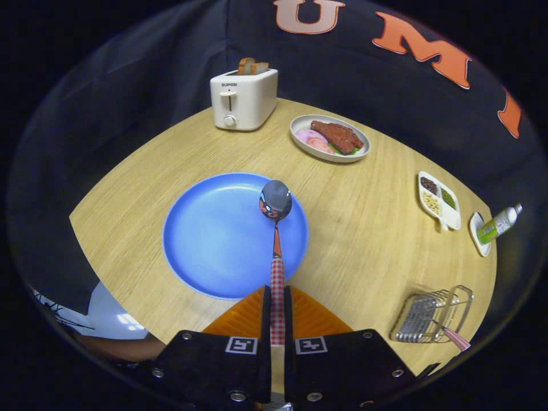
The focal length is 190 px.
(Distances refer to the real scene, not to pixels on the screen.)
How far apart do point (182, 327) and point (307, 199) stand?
30.4 centimetres

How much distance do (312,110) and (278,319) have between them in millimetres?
655

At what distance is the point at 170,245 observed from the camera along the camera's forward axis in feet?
0.730

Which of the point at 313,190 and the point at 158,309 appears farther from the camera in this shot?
the point at 313,190

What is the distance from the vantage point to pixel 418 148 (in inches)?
19.72

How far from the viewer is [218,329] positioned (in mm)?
76

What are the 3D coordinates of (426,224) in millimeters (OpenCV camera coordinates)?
(317, 40, 294)

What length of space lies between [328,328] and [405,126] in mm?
713

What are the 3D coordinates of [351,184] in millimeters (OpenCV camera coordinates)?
(154, -50, 348)

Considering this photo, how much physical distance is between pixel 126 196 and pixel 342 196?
43.5 cm

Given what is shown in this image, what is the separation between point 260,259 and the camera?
0.238m

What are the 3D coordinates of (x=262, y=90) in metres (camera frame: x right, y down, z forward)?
(-0.028, -0.299, 0.347)

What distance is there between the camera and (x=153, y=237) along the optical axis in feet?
0.838

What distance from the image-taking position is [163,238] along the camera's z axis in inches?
8.52

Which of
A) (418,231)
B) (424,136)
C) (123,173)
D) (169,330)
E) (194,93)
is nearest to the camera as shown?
(169,330)

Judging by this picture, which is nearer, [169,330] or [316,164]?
[169,330]

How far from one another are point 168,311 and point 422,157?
0.768 meters

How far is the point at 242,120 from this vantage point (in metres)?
0.398

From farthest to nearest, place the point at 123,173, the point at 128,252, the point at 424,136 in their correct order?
the point at 424,136 > the point at 123,173 > the point at 128,252

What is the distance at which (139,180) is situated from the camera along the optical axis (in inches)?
12.96

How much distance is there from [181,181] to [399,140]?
2.306 feet

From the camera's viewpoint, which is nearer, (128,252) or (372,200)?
(128,252)

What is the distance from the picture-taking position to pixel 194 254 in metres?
0.232
